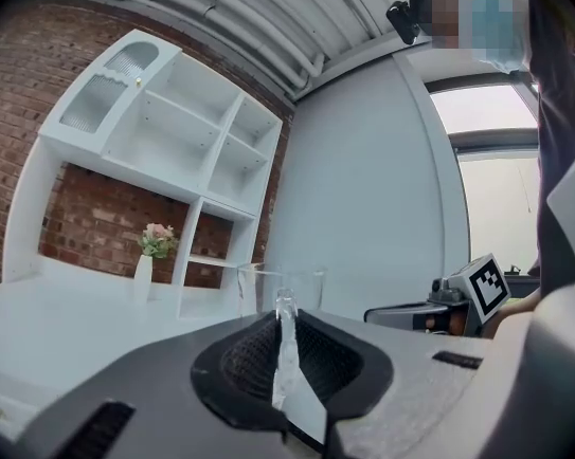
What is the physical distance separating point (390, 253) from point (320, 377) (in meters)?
0.704

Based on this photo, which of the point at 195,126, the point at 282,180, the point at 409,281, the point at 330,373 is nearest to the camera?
the point at 330,373

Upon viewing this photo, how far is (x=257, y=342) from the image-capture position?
3.04 inches

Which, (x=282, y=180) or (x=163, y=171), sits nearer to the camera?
(x=163, y=171)

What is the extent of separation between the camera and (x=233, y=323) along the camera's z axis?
0.085 metres

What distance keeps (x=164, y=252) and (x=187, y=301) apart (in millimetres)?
288

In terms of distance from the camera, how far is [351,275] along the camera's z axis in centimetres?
72.8

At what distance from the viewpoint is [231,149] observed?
0.789 meters

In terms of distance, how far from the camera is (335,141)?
1.025 metres

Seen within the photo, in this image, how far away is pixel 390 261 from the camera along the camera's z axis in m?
0.621

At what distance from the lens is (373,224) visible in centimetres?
71.8

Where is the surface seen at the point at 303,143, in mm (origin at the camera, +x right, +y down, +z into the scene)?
(137, -734, 1265)

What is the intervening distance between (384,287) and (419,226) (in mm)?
297

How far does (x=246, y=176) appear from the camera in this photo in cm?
99.7

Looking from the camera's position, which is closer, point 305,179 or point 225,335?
point 225,335

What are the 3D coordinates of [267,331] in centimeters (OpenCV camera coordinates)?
(-1.2, 6.3, 8.8)

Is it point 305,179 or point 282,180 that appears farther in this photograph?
point 282,180

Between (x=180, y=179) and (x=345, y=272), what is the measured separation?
0.977 m

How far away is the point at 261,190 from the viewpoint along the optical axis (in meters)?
0.819

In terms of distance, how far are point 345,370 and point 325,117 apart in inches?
59.47

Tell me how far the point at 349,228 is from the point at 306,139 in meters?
0.901

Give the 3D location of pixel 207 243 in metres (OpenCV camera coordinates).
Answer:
(-0.486, 0.086, 0.901)

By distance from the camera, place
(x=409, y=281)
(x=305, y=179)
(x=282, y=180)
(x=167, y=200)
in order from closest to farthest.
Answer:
1. (x=409, y=281)
2. (x=167, y=200)
3. (x=305, y=179)
4. (x=282, y=180)
